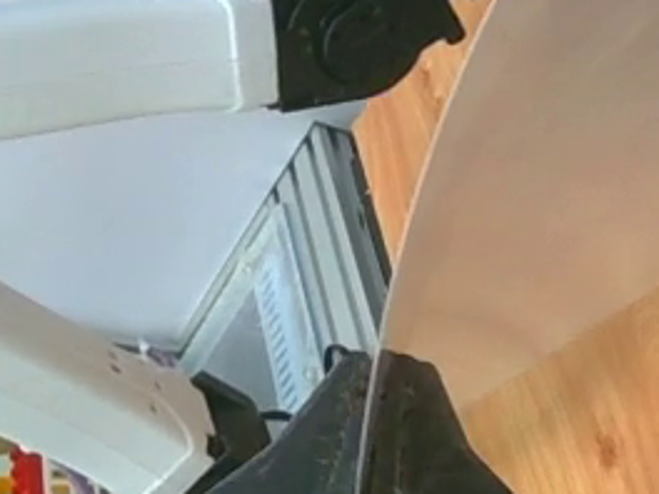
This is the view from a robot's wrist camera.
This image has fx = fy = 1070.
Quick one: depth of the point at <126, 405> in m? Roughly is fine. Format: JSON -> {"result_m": 0.53}
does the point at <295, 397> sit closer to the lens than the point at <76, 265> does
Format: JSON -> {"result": true}
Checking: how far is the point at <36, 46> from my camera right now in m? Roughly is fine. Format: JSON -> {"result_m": 0.41}
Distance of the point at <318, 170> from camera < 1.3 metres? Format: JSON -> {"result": true}
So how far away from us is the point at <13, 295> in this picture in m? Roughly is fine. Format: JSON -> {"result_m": 0.51}
